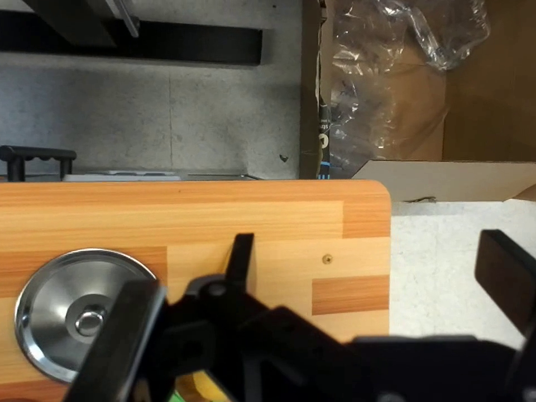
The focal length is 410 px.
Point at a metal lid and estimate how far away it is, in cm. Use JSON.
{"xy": [68, 293], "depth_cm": 27.7}
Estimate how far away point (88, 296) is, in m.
0.279
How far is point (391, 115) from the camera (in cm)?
85.9
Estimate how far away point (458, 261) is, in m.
0.986
